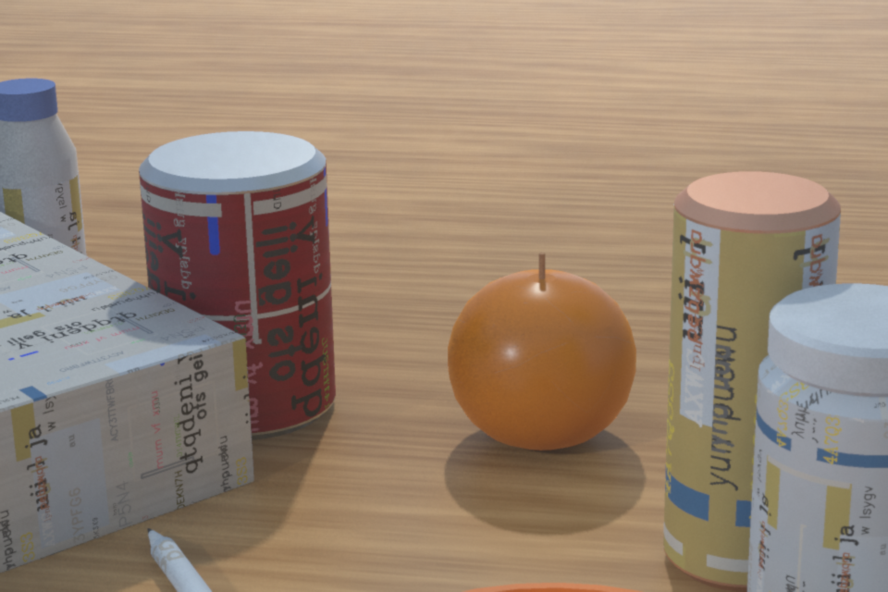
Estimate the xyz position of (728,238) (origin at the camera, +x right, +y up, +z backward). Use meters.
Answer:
(0.088, 0.018, -0.557)

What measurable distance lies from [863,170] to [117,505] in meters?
0.560

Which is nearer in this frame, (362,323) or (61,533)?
(61,533)

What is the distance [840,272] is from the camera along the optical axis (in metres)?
0.888

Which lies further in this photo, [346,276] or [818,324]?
[346,276]

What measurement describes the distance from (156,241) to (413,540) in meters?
0.160

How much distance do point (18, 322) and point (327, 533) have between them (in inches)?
5.72

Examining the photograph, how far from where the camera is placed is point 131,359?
0.643 meters

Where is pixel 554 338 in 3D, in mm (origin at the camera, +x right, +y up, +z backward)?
(41, -16, -669)

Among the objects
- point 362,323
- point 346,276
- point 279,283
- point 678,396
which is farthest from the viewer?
point 346,276

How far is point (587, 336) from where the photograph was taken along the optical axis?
673 mm

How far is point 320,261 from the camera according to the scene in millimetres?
711

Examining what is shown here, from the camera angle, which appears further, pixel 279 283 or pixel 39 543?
pixel 279 283

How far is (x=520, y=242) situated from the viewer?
0.937 meters

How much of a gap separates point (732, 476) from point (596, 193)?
444mm

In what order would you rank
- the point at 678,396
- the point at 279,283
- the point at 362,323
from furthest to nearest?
the point at 362,323, the point at 279,283, the point at 678,396

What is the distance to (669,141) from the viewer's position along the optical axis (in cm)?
110.8

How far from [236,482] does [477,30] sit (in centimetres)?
78.6

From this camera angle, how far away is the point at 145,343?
65.7 cm

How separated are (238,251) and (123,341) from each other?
5.9 centimetres

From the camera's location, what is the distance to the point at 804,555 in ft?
1.752

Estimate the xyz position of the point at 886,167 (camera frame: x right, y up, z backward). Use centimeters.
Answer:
(26.0, 7.5, -105.0)

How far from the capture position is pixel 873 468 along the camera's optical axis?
20.32 inches
